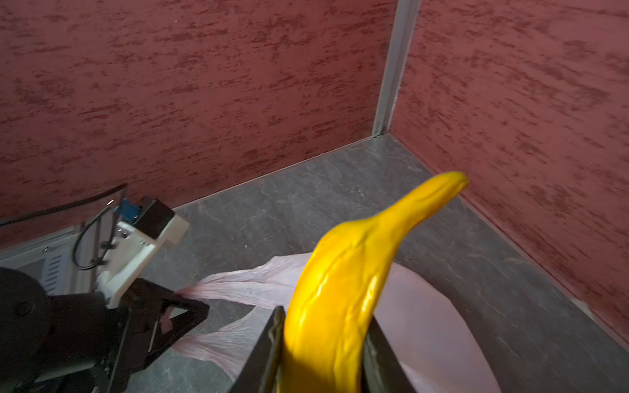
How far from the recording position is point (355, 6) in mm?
490

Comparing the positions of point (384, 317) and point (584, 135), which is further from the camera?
point (584, 135)

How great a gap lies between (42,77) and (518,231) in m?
0.874

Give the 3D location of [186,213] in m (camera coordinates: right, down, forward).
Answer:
(-0.287, 0.035, 0.548)

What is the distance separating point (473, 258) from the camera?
481 mm

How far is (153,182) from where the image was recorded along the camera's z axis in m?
0.544

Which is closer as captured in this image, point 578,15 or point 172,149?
point 578,15

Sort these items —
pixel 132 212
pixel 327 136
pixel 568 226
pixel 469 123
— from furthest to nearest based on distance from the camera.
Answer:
pixel 327 136, pixel 469 123, pixel 568 226, pixel 132 212

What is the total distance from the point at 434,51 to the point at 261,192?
0.500 m

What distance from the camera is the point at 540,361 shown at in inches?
14.90

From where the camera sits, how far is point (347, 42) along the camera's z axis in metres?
0.535

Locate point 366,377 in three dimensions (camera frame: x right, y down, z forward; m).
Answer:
(0.016, 0.051, 0.076)

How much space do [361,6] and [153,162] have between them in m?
0.540

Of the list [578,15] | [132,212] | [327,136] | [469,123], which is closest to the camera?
[132,212]

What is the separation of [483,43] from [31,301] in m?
0.646

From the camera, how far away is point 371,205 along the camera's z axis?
56.0 cm

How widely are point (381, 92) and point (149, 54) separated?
553mm

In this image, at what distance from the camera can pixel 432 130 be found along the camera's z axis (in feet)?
1.993

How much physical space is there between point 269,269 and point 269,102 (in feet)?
1.303

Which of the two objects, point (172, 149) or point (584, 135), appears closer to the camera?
point (584, 135)

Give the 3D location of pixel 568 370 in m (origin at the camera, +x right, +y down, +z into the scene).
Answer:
(0.382, 0.244, 0.371)

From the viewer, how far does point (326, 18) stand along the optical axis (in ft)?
1.570

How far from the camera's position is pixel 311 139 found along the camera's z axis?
681mm
